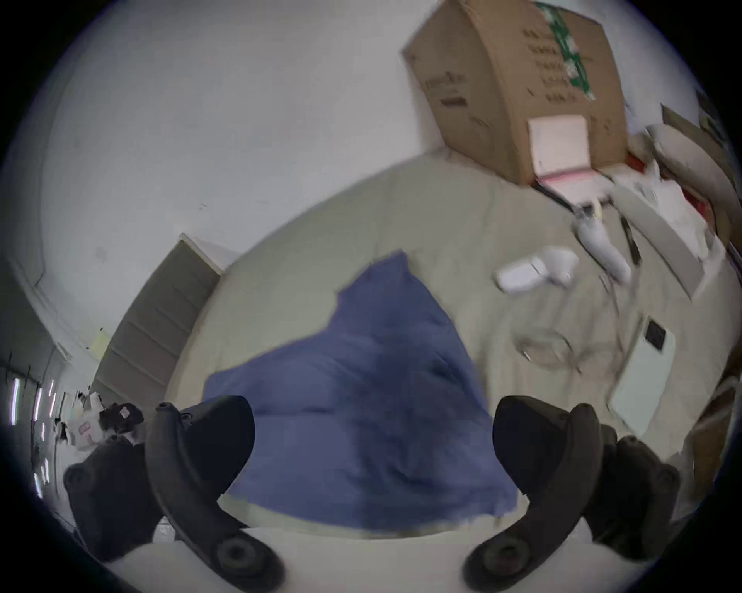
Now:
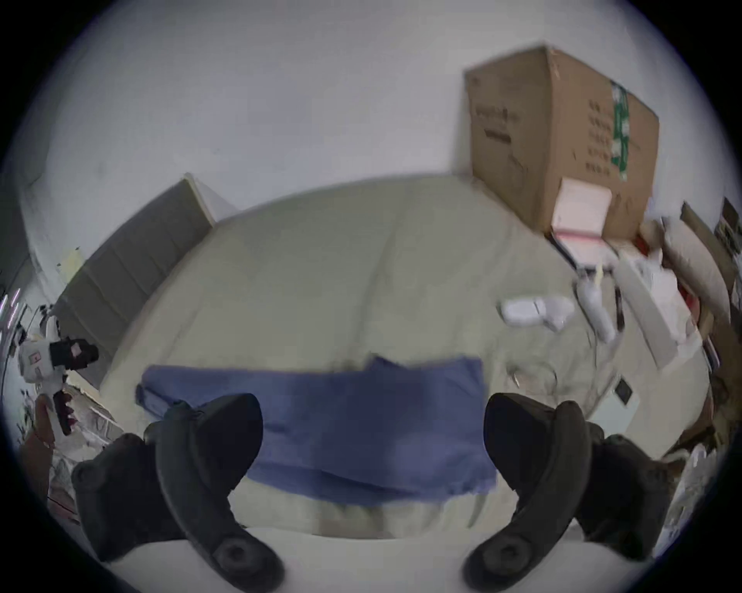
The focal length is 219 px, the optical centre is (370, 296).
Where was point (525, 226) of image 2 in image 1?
[509, 183]
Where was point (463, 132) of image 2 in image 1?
[422, 110]
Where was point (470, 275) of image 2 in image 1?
[459, 253]
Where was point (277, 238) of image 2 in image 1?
[276, 270]
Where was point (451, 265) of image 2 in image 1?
[438, 249]
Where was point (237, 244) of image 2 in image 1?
[244, 285]
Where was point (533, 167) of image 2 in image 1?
[495, 120]
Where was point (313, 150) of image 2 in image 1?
[288, 176]
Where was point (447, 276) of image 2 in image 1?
[435, 261]
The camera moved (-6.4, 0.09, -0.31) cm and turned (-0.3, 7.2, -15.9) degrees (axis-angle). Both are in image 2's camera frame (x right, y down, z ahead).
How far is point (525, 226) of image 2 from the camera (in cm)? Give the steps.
In image 1: (509, 183)
Lens distortion: too large to triangulate
Estimated depth ≈ 49.8 cm
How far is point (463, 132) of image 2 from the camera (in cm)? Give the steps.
In image 1: (422, 110)
Lens distortion: too large to triangulate
Estimated depth ≈ 76.2 cm
